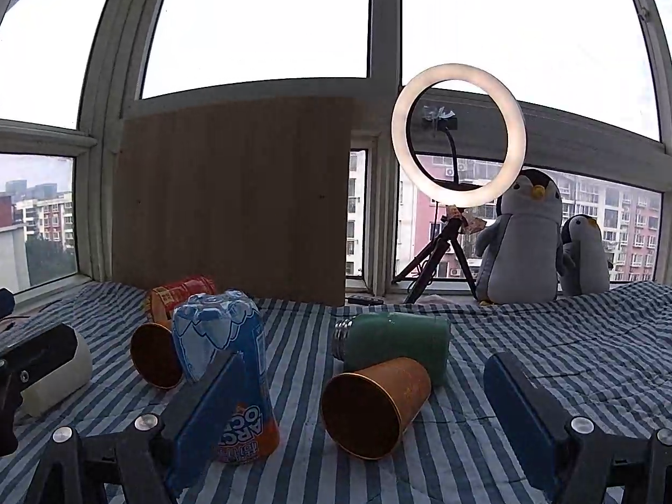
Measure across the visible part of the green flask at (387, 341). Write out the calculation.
Physical size ≈ 11.0 cm
Endpoints: (345, 334), (449, 353)
Size in pixels = √((449 - 345)² + (353 - 334)²) = 106 px
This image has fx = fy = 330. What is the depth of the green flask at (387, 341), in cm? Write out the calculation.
Distance = focal length · physical size / size in pixels = 330 · 11.0 / 106 = 34.2 cm
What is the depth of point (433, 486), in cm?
19.4
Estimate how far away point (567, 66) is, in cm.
64.0
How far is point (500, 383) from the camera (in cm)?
9.2
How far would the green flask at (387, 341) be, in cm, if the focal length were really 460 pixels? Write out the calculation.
Distance = focal length · physical size / size in pixels = 460 · 11.0 / 106 = 47.7 cm
